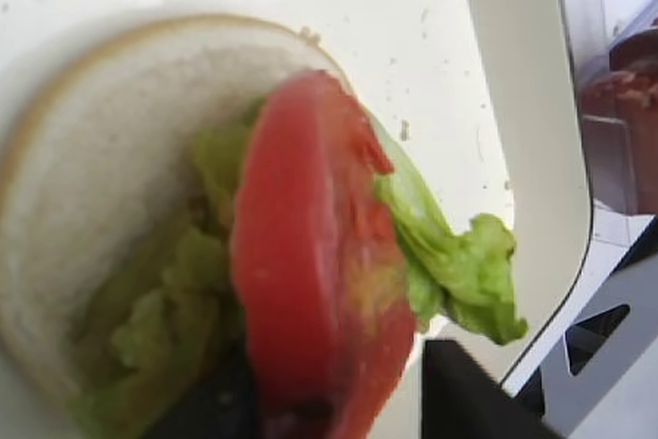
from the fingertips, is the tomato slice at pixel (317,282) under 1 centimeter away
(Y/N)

N

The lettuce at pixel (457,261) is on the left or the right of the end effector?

right

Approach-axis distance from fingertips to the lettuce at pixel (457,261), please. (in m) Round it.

0.04 meters

